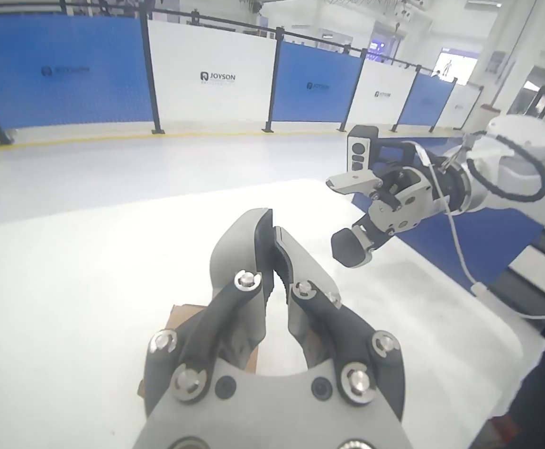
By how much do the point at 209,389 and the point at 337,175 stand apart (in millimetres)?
208

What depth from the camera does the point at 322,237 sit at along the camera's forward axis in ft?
1.57

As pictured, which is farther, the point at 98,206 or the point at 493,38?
the point at 493,38

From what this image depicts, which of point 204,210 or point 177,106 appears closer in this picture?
point 204,210

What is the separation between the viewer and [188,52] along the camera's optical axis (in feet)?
7.79

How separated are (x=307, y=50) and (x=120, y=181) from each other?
8.872 feet

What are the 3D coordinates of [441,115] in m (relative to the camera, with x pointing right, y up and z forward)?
(3.516, 2.273, 4.558)

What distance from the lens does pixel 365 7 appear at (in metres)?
4.45

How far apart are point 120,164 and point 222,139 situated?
1.22 m

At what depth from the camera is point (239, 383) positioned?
0.191ft

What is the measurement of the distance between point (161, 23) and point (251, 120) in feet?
4.49

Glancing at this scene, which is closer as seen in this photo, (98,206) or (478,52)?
(98,206)

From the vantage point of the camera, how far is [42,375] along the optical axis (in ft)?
0.72

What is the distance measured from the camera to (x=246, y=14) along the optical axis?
13.038ft

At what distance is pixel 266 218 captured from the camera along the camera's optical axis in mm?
124

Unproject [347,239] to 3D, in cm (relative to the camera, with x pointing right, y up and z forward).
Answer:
(10.2, -2.0, 30.8)

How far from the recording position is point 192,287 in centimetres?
33.8
